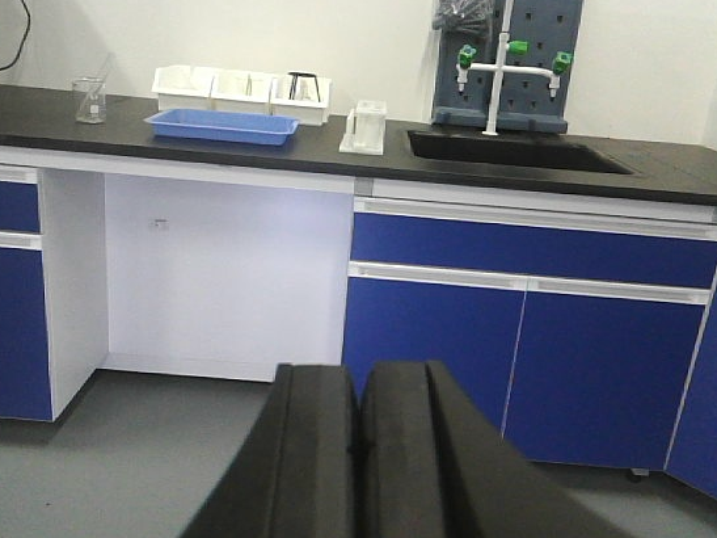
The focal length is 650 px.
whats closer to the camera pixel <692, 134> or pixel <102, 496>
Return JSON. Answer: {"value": "pixel <102, 496>"}
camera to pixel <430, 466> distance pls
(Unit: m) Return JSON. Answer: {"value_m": 0.09}
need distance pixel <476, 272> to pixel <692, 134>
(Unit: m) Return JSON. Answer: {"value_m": 1.08}
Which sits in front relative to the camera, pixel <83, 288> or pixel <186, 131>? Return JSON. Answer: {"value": "pixel <186, 131>"}
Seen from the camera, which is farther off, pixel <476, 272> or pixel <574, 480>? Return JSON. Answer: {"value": "pixel <574, 480>"}
